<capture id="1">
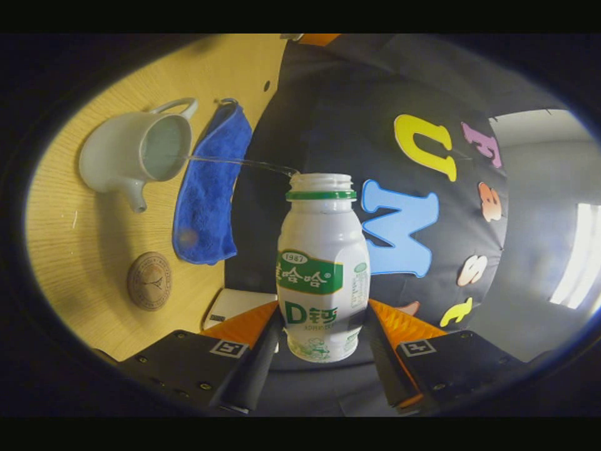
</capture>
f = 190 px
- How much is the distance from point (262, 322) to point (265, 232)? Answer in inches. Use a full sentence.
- The straight-line distance between point (262, 322) and point (265, 232) is 16.0 in.
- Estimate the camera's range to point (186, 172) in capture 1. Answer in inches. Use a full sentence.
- The photo places point (186, 172) in capture 1 at a depth of 8.7 in.
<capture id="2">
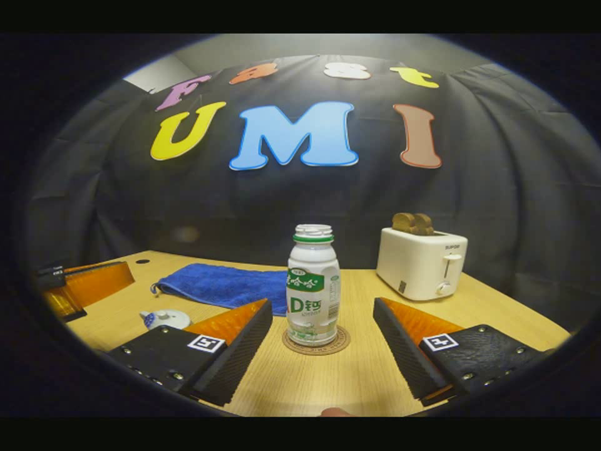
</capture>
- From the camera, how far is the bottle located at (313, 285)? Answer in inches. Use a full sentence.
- The bottle located at (313, 285) is at a depth of 7.3 in.
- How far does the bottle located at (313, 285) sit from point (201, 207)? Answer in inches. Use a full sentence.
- The bottle located at (313, 285) lies at a distance from point (201, 207) of about 20.5 in.
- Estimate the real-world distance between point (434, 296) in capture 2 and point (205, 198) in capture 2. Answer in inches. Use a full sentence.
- Point (205, 198) in capture 2 lies at a distance from point (434, 296) in capture 2 of about 27.1 in.
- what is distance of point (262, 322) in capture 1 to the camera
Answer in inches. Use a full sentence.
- From the lens, point (262, 322) in capture 1 is about 4.1 in away.
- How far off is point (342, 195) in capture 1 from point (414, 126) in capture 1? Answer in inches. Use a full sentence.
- In the real scene, point (414, 126) in capture 1 and point (342, 195) in capture 1 are separated by 27.0 in, point to point.
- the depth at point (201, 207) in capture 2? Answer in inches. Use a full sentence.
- The estimated depth of point (201, 207) in capture 2 from the camera is 21.8 in.
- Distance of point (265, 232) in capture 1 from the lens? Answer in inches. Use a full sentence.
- The distance from the camera to point (265, 232) in capture 1 comes out to 19.8 in.
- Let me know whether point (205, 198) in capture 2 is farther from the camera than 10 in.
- Yes.
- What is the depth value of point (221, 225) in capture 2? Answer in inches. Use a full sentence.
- Seen from the camera, point (221, 225) in capture 2 lies at a depth of 21.8 in.
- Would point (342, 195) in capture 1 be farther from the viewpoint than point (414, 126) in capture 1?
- No.
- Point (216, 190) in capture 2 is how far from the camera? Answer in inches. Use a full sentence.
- In camera coordinates, point (216, 190) in capture 2 has a depth of 20.9 in.
